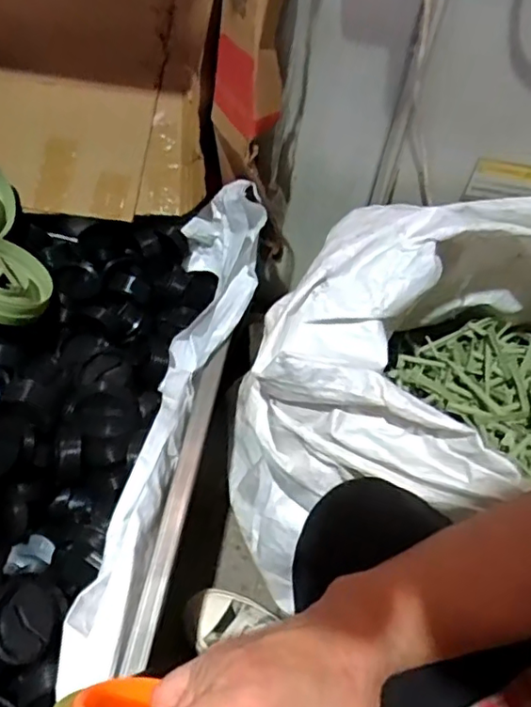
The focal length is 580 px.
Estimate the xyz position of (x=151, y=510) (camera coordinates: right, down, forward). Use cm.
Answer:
(-10.9, 14.9, 54.5)

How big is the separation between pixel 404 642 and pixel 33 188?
0.799 metres

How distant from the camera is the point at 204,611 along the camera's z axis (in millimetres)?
684

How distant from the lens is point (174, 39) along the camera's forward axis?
86.7cm

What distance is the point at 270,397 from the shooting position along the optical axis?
54.9cm

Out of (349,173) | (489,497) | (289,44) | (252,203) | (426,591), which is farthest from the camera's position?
(349,173)

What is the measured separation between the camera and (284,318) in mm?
544

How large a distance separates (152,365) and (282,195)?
28.5 centimetres

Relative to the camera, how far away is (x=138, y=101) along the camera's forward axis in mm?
828

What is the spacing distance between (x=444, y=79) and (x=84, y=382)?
0.503 m

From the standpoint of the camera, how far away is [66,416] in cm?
65.7

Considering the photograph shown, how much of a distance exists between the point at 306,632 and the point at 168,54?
83.0 centimetres

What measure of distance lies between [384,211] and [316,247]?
11.49 inches

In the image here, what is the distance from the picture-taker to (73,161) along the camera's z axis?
802mm

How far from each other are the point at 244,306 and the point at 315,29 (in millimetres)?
318

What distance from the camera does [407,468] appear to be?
510 millimetres

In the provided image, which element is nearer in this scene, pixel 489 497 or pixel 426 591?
pixel 426 591

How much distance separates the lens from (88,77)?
91.8cm

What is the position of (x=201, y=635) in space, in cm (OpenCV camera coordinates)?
(-7.5, 32.6, 66.6)

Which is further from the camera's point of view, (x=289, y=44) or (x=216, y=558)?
(x=216, y=558)

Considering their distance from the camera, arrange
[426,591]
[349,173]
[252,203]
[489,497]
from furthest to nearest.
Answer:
1. [349,173]
2. [252,203]
3. [489,497]
4. [426,591]

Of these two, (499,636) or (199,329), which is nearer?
(499,636)

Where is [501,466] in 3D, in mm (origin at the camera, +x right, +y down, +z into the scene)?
(195, 95, 499)
